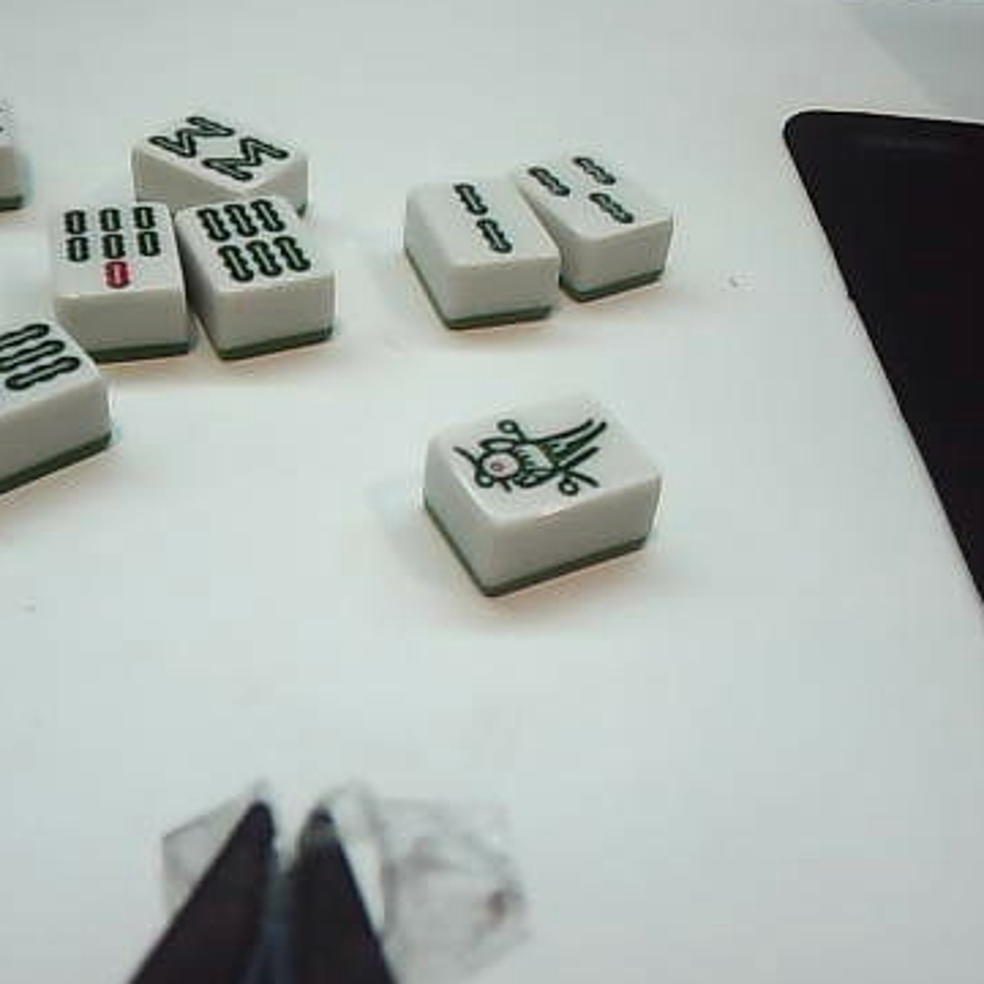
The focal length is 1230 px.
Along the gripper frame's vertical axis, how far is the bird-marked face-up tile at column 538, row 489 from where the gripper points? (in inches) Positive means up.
-2.8
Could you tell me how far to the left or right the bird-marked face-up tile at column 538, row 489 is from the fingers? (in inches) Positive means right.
+1.4
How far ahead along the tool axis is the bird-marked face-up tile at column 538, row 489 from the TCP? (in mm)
153
